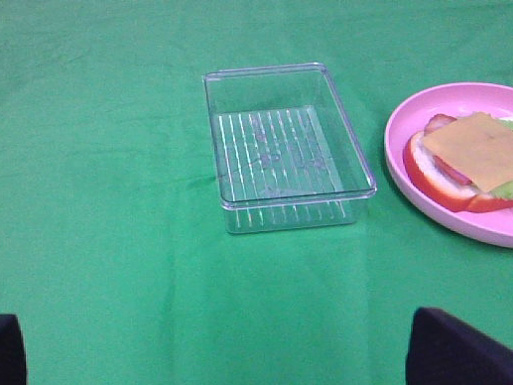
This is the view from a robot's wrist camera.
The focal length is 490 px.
left or right the yellow cheese slice = right
